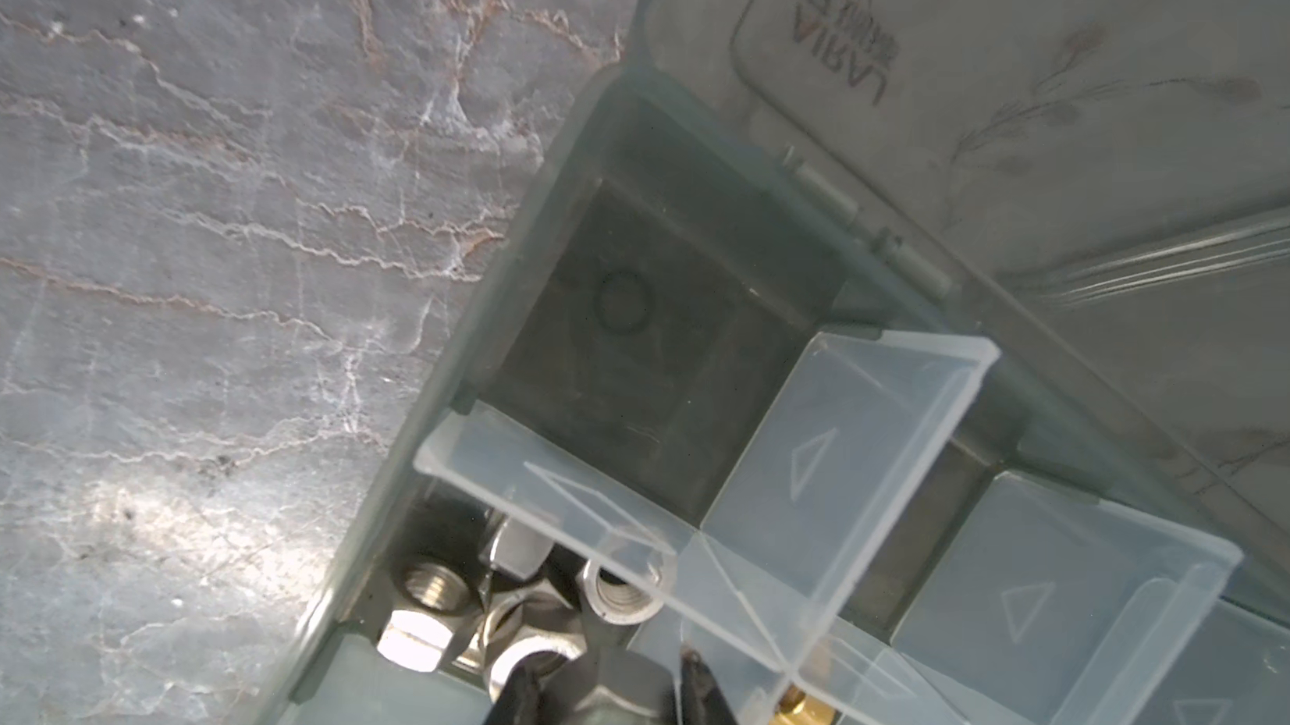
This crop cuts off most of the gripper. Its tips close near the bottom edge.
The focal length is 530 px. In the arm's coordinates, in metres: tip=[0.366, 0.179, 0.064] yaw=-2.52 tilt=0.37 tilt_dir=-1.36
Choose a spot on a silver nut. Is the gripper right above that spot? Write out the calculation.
Silver nut: at (434, 618)
Where the gripper would land: (625, 708)
Error right in the image ≈ -0.037 m
Error up in the image ≈ 0.005 m
Image right, in the arm's axes = (cos(yaw), sin(yaw)) = (cos(-2.52), sin(-2.52)) = (-0.813, -0.582)
Image up, in the arm's axes = (-sin(yaw), cos(yaw)) = (0.582, -0.813)
Move = error right × image right + error up × image up = -0.037 × (-0.813, -0.582) + 0.005 × (0.582, -0.813) = (0.033, 0.017) m
Goal = tip + move = (0.366, 0.179) + (0.033, 0.017) = (0.399, 0.196) m
Length of the move = √(0.033² + 0.017²) = 0.037 m
Lined up (within 0.02 m)? 0.037 ≥ 0.02, so no
